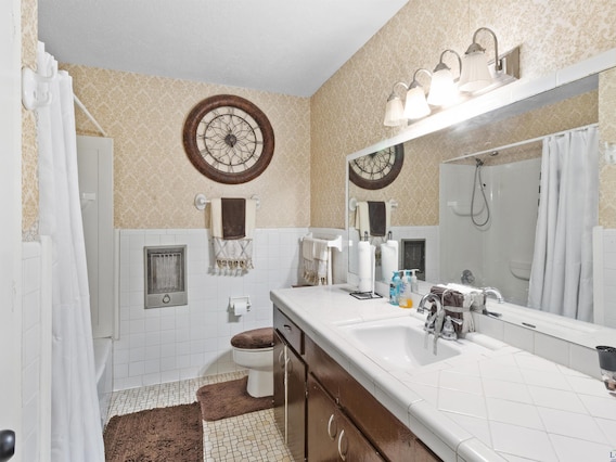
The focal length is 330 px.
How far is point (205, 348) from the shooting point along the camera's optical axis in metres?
2.78

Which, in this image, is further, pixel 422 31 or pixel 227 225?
pixel 227 225

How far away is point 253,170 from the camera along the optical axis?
114 inches

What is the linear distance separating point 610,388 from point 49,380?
1.55m

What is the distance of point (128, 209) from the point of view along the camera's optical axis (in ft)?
8.47

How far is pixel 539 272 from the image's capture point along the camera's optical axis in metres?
1.15

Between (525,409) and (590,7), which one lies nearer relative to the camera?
(525,409)

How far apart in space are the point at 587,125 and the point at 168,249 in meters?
2.62

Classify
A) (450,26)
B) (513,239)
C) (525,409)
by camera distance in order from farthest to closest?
(450,26) > (513,239) > (525,409)

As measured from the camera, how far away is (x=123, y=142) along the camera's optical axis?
257cm

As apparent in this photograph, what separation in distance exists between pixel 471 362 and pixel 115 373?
256 centimetres

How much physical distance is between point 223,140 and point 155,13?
41.7 inches

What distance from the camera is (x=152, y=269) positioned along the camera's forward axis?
2648 mm

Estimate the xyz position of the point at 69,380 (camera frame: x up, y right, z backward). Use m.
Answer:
(-0.55, -0.87, -1.24)

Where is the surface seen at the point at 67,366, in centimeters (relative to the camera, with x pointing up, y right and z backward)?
(-49, -88, -124)

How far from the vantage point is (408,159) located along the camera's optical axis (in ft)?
5.90

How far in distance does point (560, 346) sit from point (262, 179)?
2396mm

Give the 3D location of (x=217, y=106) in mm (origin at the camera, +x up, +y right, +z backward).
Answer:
(1029, -748, -2780)

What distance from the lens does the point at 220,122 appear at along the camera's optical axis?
110 inches

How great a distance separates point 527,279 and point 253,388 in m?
1.96

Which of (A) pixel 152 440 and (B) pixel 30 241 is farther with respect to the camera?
(A) pixel 152 440

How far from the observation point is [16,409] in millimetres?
764

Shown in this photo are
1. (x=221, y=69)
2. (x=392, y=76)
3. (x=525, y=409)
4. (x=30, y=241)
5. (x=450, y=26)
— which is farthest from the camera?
(x=221, y=69)
